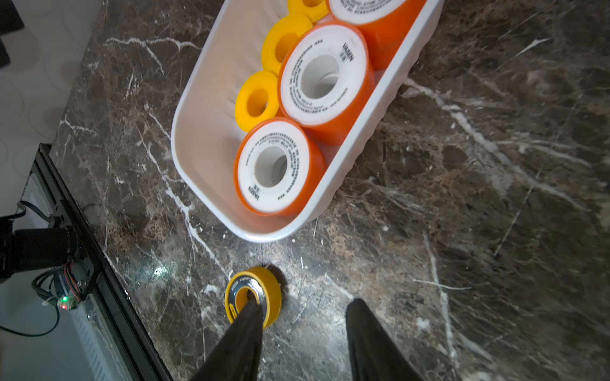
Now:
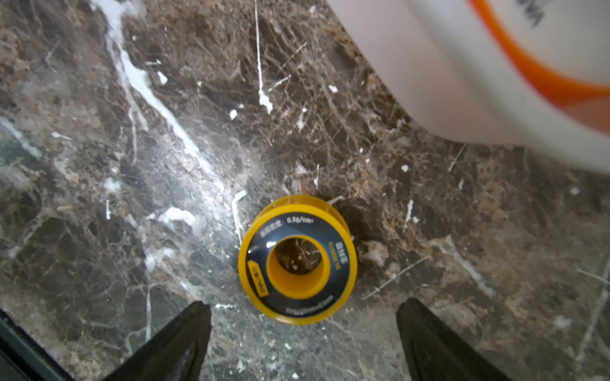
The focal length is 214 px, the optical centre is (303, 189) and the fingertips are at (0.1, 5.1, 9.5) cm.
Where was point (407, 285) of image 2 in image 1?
[314, 309]
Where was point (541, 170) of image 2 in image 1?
[360, 222]
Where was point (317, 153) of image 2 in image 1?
[256, 244]
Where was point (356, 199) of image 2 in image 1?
[277, 262]
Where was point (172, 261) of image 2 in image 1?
[210, 313]
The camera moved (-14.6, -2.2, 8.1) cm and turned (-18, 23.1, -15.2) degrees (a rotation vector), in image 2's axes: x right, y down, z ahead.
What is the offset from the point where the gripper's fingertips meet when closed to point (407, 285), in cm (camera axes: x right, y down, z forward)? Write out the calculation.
Same point in image 1: (314, 309)
Lens distortion: small
Without the rotation = (314, 309) rotated by (18, -23.1, 15.2) degrees = (205, 225)
Parallax in x = 205 − 407 = -202 px
Pixels from centre = 205 − 303 = -98 px
Depth = (focal length × move right − pixels from centre × move ahead) / parallax = (214 × (-14.6) − (-98) × 8.1) / (-202) = (-3124.4 − (-793.8)) / (-202) = -2330.6 / (-202) = 11.5 cm
Right of the camera ≈ 5.6 cm
Down from the camera ≈ 4.8 cm
Offset = (right, down, depth) − fingertips = (5.6, 4.8, 11.5) − (0.1, 5.1, 9.5) = (5.5, -0.3, 2.0) cm
Between the fingers? no
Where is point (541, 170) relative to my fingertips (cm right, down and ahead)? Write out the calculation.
Same point in image 1: (360, 222)
Lens distortion: small
Without the rotation = (360, 222) rotated by (18, -23.1, 15.2) degrees = (271, 156)
Parallax in x = 271 − 541 = -270 px
Pixels from centre = 271 − 303 = -32 px
Depth = (focal length × move right − pixels from centre × move ahead) / parallax = (214 × (-14.6) − (-32) × 8.1) / (-270) = (-3124.4 − (-259.2)) / (-270) = -2865.2 / (-270) = 10.6 cm
Right of the camera = (x − centre x) × depth / focal length = (541 − 303) × 10.6 / 214 = 11.8 cm
Down from the camera = (y − centre y) × depth / focal length = (170 − 189) × 10.6 / 214 = -0.9 cm
Offset = (right, down, depth) − fingertips = (11.8, -0.9, 10.6) − (0.1, 5.1, 9.5) = (11.7, -6.0, 1.1) cm
Between the fingers? no
